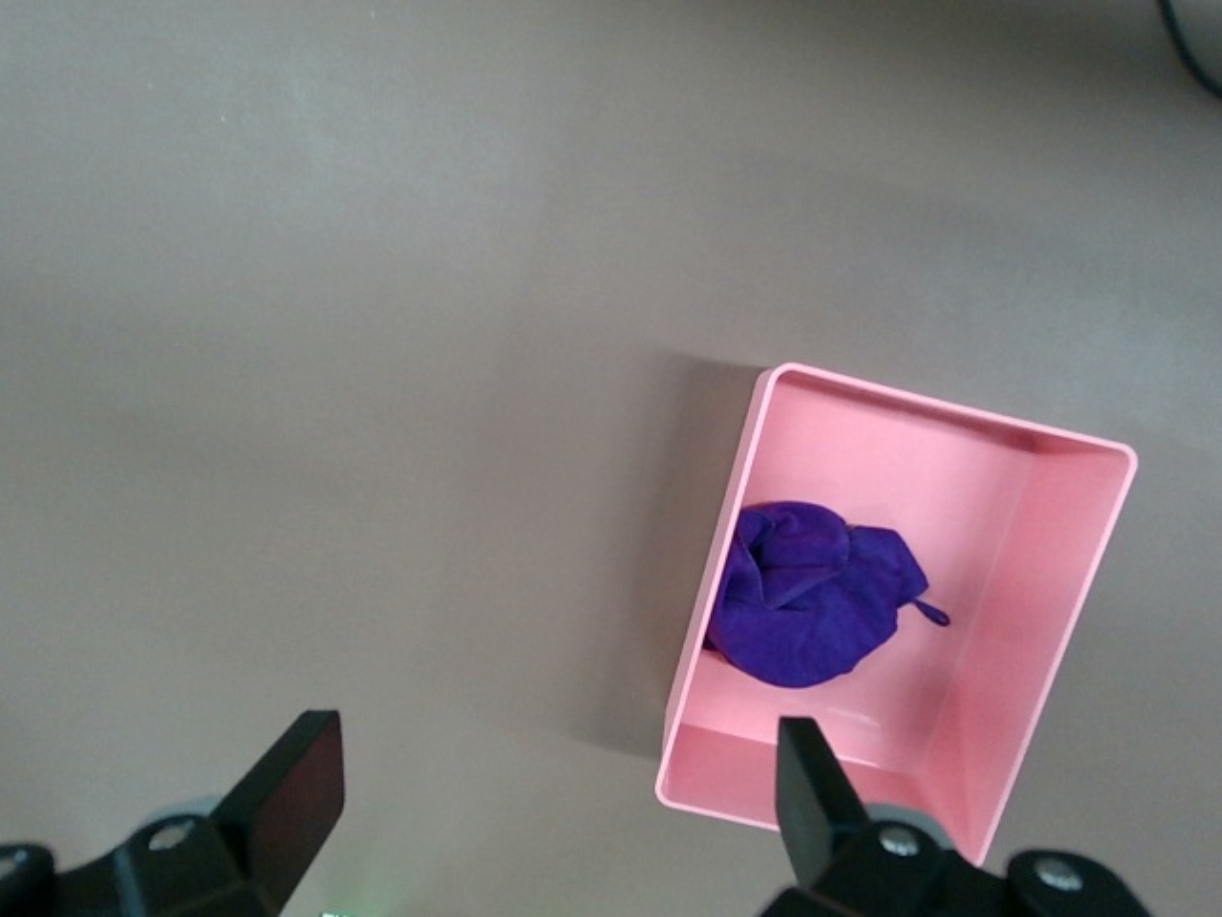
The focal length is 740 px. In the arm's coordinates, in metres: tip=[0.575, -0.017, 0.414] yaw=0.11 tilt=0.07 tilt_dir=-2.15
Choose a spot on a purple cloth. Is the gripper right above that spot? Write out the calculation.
Purple cloth: at (816, 587)
Spot straight below the gripper: (620, 447)
Error right in the image ≈ 0.145 m
Error up in the image ≈ -0.099 m
Image right, in the arm's axes = (cos(yaw), sin(yaw)) = (cos(0.11), sin(0.11)) = (0.994, 0.110)
Image up, in the arm's axes = (-sin(yaw), cos(yaw)) = (-0.110, 0.994)
Move = error right × image right + error up × image up = 0.145 × (0.994, 0.110) + (-0.099) × (-0.110, 0.994) = (0.155, -0.082) m
Goal = tip + move = (0.575, -0.017) + (0.155, -0.082) = (0.730, -0.099) m
Length of the move = √(0.155² + (-0.082)²) = 0.175 m
Lined up (within 0.02 m)? 0.175 ≥ 0.02, so no
